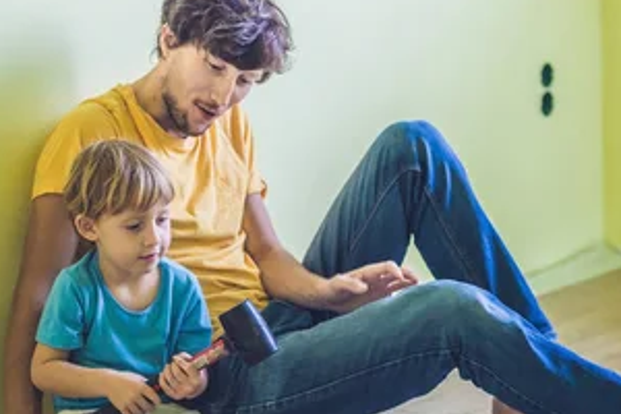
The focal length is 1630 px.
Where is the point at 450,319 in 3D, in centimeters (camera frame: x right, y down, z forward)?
(24, 20, 280)

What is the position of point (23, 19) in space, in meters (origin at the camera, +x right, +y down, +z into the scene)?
(-0.55, -0.36, 3.15)

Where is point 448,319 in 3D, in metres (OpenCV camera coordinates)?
(0.24, 0.20, 2.80)

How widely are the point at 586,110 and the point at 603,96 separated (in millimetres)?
80

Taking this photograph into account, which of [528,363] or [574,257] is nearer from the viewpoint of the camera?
[528,363]

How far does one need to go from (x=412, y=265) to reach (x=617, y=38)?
1.00 metres

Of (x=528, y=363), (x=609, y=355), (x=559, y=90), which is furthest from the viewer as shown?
(x=559, y=90)

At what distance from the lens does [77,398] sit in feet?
9.55

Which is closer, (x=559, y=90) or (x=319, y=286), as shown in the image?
(x=319, y=286)

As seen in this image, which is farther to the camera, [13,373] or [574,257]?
[574,257]

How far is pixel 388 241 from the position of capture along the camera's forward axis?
322 centimetres

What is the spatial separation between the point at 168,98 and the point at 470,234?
0.65m

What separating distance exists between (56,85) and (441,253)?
83 cm

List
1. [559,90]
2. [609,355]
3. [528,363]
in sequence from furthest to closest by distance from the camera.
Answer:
[559,90], [609,355], [528,363]

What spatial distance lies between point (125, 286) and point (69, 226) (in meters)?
0.20

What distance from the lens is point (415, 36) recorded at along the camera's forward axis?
4014 millimetres

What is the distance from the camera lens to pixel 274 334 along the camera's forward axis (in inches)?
124

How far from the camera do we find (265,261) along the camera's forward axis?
3.27 meters

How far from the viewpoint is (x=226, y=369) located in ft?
9.63

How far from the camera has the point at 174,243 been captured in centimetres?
315

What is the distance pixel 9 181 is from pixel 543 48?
1805mm

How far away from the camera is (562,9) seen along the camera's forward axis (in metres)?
4.48

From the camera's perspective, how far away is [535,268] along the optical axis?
4.46 meters
